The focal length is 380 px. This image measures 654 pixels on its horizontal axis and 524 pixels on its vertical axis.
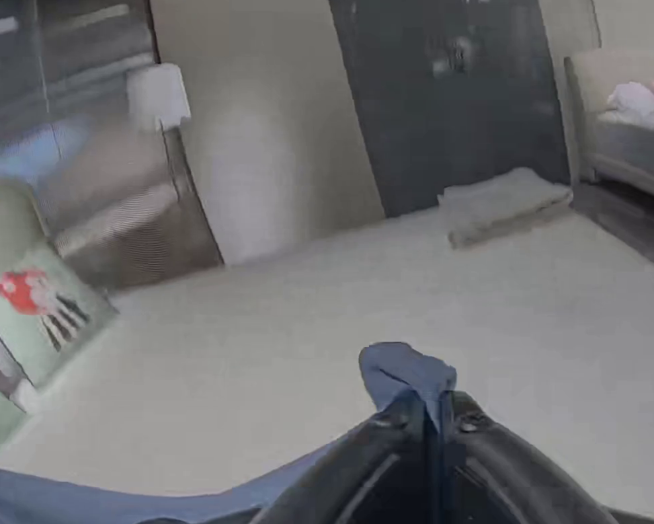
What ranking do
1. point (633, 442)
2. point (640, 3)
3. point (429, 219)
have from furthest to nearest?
point (640, 3), point (429, 219), point (633, 442)

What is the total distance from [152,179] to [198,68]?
89.4 cm

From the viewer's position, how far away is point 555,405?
34.2 centimetres

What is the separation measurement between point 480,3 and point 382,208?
163.5cm

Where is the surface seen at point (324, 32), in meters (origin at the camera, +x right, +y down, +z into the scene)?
(-0.105, -1.545, 2.332)

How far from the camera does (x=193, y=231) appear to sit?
274.3 centimetres

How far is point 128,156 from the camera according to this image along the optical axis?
7.292 ft

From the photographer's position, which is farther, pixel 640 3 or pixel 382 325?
pixel 640 3

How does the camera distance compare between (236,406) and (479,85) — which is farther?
(479,85)

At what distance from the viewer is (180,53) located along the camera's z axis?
100.58 inches

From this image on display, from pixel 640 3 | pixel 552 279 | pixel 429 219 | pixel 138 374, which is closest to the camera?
pixel 552 279

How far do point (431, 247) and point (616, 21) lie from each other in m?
2.63

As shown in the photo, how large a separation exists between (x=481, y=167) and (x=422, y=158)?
0.44m

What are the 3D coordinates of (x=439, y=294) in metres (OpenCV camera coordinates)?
(0.195, 0.059, 0.652)

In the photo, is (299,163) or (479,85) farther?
(299,163)

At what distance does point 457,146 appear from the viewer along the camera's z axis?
2469 millimetres

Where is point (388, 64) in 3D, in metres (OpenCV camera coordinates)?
(0.358, -1.330, 2.341)

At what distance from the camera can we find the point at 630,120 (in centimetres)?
156.9

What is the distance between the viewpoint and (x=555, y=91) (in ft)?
7.07

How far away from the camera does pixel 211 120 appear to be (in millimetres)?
2698

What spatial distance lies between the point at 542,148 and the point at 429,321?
2.40 m

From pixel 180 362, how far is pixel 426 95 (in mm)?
2304

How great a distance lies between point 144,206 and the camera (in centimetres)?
231.4
